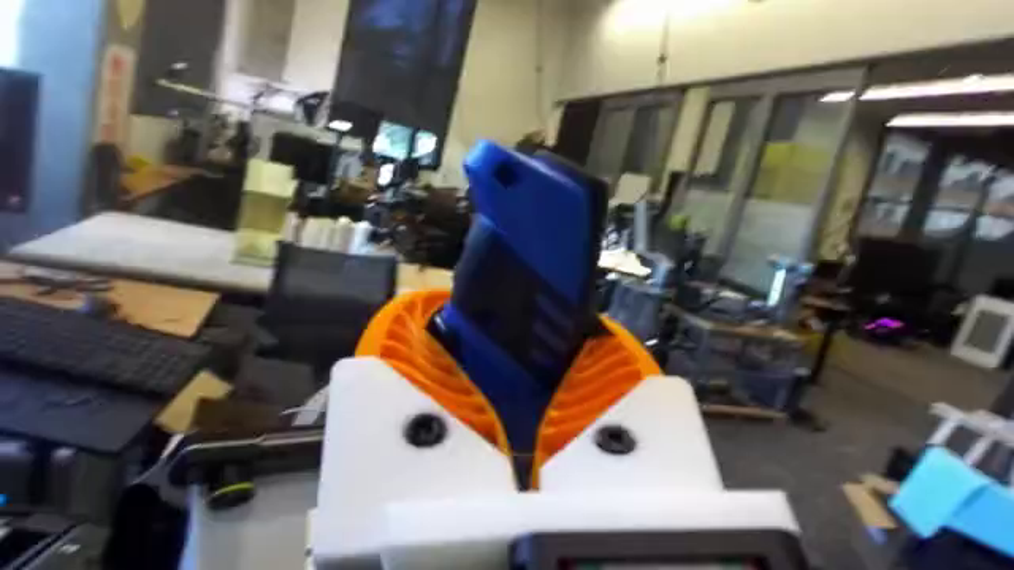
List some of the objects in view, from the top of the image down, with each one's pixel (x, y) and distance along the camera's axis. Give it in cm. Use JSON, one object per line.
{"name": "computer monitor", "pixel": [19, 91], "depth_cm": 145.2}
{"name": "computer monitor", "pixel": [346, 117], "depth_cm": 478.1}
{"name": "computer monitor", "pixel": [395, 141], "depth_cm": 504.3}
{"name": "computer monitor", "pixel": [311, 160], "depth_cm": 382.9}
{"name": "black office chair", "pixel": [103, 189], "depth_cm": 288.4}
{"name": "computer monitor", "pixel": [895, 266], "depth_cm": 476.7}
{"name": "black office chair", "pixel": [319, 303], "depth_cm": 206.7}
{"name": "white picture frame", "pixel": [984, 338], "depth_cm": 430.4}
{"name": "black keyboard", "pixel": [113, 355], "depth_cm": 88.2}
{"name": "light blue box", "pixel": [941, 491], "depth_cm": 158.7}
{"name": "cardboard piece", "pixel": [862, 501], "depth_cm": 283.1}

